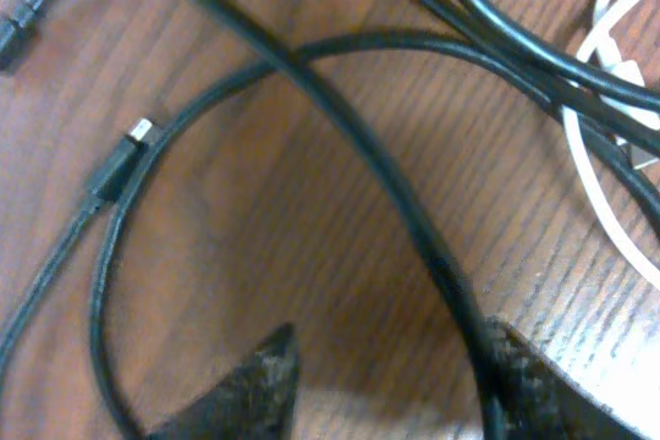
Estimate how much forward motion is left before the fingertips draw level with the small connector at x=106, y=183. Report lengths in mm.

approx. 40 mm

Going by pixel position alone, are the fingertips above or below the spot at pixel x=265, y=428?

above

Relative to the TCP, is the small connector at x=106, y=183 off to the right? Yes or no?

no

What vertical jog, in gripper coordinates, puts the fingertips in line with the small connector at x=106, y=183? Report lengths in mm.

up 31 mm

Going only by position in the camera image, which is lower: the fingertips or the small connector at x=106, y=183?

the fingertips

